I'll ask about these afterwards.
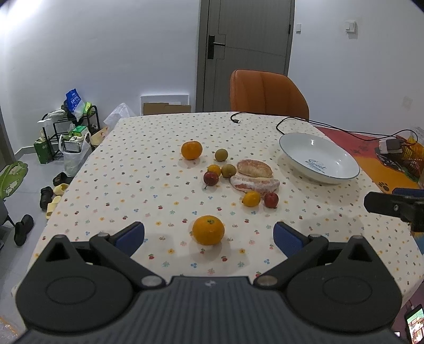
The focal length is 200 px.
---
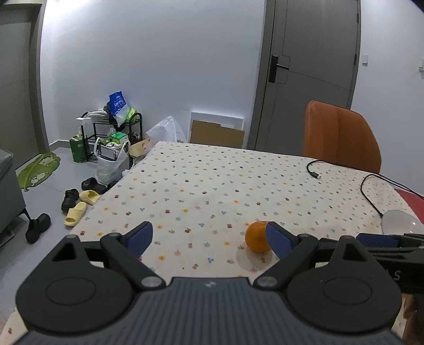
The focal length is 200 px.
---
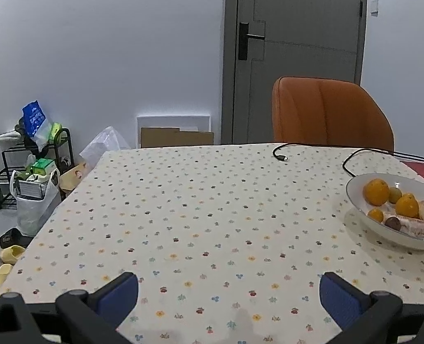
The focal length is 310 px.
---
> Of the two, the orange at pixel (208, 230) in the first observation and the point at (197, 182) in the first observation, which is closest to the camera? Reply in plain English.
The closer one is the orange at pixel (208, 230) in the first observation.
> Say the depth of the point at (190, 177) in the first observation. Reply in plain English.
Roughly 0.359 m from the viewpoint.
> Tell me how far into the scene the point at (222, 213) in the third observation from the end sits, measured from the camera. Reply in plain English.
Looks like 0.291 m.
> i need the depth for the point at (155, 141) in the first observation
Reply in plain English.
The camera is 0.474 m from the point at (155, 141) in the first observation.
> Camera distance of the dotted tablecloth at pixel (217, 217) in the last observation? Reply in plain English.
About 0.422 m from the camera.
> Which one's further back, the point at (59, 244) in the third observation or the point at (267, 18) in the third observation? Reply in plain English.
Probably the point at (267, 18) in the third observation.
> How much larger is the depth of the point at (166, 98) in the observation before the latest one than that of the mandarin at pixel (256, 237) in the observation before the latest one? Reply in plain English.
It's 1.410 m deeper.
